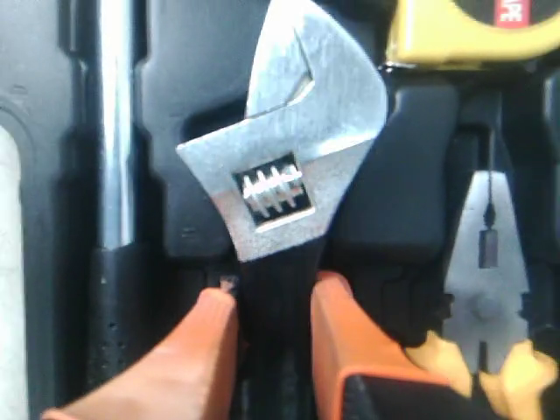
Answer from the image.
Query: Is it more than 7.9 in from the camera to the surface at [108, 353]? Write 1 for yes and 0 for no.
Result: 0
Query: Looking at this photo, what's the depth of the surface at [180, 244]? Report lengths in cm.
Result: 12.5 cm.
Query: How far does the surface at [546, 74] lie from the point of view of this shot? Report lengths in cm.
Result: 11.8 cm.
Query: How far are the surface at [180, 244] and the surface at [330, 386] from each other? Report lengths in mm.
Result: 57 mm.
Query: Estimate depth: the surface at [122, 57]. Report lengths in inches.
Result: 4.8 in.
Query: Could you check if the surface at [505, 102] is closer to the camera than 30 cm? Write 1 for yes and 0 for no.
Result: 1
